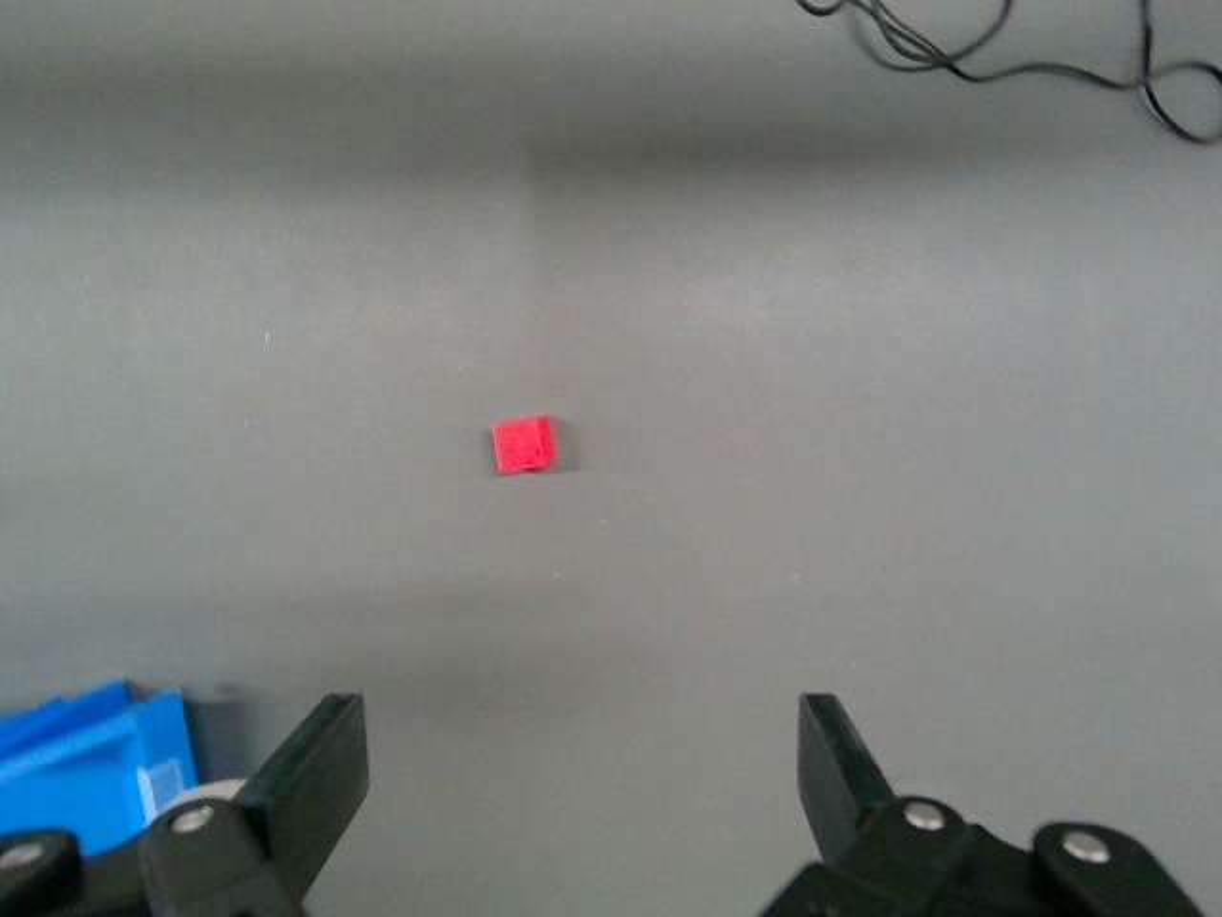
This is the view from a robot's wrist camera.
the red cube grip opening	4 centimeters.
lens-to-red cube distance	55 centimeters.
